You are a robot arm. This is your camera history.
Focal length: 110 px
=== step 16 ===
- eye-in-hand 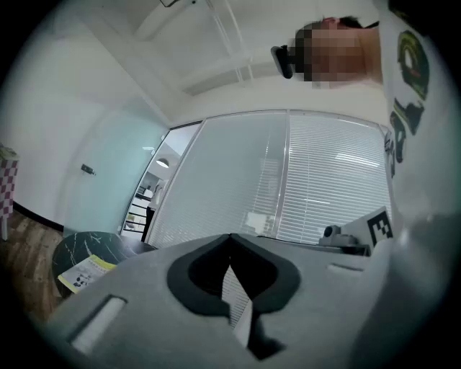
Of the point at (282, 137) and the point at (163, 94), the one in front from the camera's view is the point at (282, 137).
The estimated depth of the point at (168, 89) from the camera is 156.8 centimetres.
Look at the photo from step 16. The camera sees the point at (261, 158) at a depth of 85.6 centimetres.
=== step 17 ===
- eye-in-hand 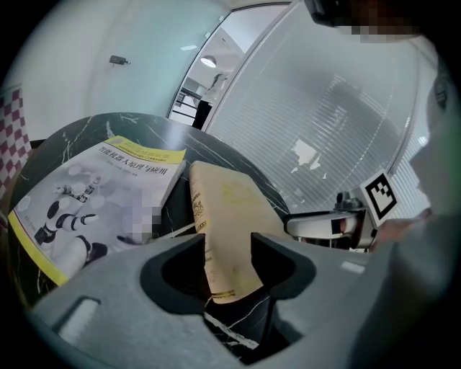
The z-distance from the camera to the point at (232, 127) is 70.3 centimetres.
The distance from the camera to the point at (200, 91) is 172.2 centimetres.
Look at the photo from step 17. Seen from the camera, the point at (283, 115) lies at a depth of 51.3 centimetres.
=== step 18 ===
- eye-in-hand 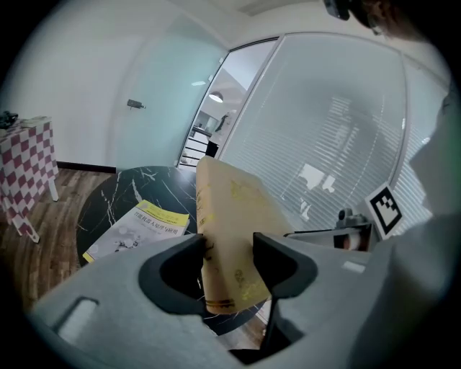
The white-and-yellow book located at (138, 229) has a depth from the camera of 22.6 centimetres.
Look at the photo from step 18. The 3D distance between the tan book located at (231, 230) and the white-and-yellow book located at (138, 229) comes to 28.6 centimetres.
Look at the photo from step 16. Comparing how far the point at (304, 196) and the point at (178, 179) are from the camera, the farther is the point at (178, 179).
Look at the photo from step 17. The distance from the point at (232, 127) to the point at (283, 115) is 33.9 centimetres.
